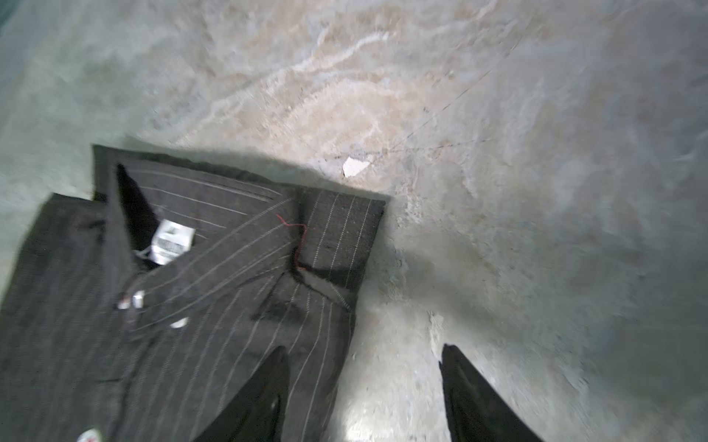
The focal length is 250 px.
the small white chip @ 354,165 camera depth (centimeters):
19
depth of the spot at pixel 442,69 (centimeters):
19
